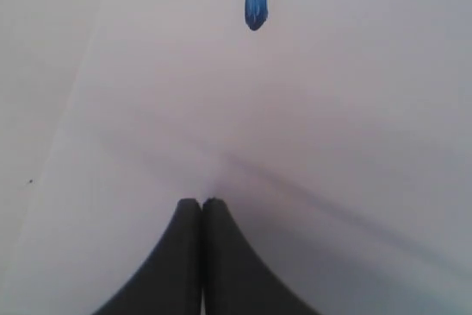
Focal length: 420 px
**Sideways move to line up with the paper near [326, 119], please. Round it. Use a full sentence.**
The side-to-side move that centers the gripper on the paper is 2 inches right.

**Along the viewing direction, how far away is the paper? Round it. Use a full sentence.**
Along the camera's viewing axis, the paper is 6 inches out.

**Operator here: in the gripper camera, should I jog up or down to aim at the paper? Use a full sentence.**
Going by the hand-eye camera, the hand must shift toward the paper up.

